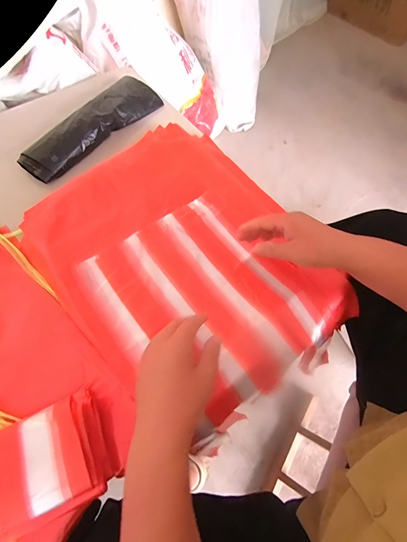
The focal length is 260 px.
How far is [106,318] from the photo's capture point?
399 mm

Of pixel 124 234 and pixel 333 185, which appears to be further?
pixel 333 185

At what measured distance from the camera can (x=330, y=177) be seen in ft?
3.766

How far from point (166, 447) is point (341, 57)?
200.5 cm

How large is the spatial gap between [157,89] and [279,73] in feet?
3.170

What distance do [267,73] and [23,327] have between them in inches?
68.53

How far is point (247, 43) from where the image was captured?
39.53 inches

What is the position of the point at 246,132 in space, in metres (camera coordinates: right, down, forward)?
(0.210, -0.672, 1.273)

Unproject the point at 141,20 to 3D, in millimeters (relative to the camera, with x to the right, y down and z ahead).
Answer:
(-184, -740, 778)

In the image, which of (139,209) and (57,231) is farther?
(139,209)

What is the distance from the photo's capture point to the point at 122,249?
17.30 inches

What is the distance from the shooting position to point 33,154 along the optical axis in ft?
1.720

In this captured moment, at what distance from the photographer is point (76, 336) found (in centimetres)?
40.3

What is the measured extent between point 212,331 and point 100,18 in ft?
3.142

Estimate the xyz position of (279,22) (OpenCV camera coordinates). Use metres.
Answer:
(0.440, -1.441, 1.523)

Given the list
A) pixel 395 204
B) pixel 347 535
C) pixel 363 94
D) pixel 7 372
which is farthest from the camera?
pixel 363 94

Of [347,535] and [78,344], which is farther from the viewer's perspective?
[78,344]

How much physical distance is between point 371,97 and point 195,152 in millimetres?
1381

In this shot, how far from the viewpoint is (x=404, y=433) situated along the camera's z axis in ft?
0.927

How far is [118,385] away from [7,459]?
0.443 ft

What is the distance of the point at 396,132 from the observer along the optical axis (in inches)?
57.05

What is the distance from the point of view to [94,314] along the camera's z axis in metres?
0.399

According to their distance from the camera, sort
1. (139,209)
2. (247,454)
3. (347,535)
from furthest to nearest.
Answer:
(247,454), (139,209), (347,535)
